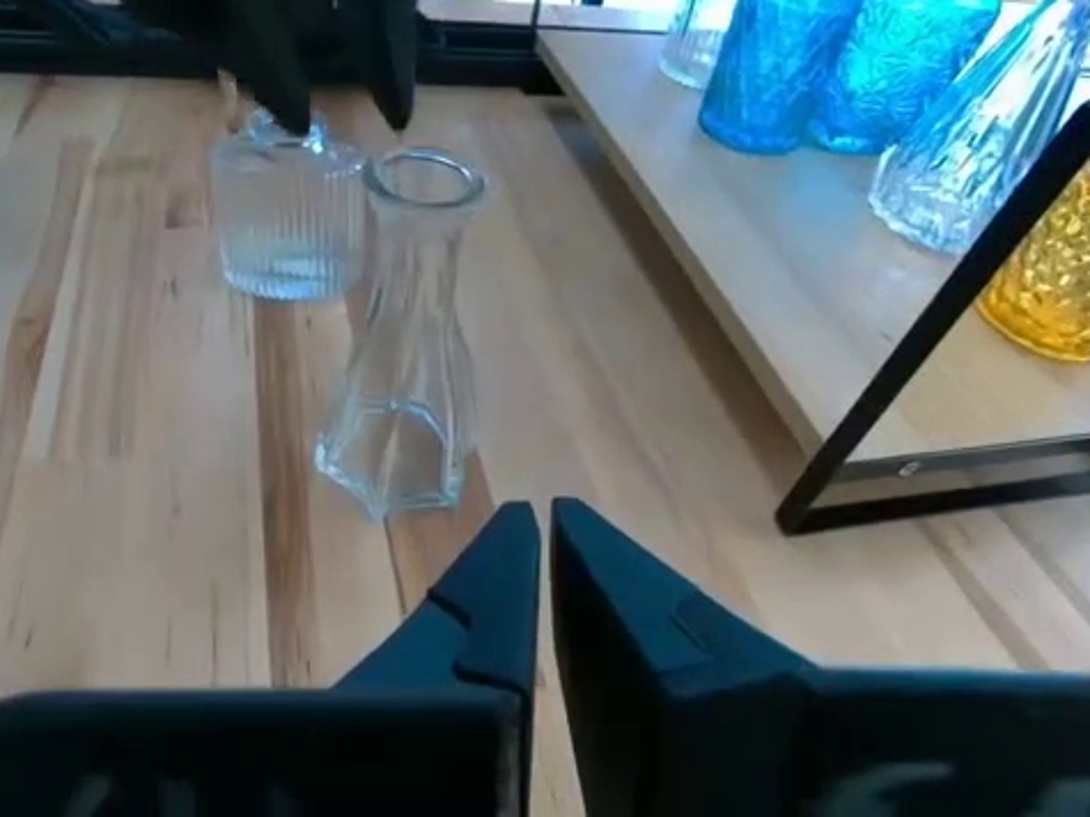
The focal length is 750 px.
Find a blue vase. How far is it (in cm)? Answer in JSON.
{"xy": [790, 24], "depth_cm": 39.5}
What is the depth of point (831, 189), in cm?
41.9
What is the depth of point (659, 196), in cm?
39.0
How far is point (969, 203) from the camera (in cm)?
37.0
